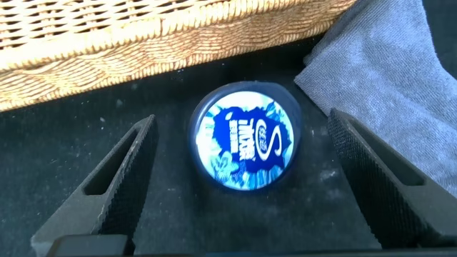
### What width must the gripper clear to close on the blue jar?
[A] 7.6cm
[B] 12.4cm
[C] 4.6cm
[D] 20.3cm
C

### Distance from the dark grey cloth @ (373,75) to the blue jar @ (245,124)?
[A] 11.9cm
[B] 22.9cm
A

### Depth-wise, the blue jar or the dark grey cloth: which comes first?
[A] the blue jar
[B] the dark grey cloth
A

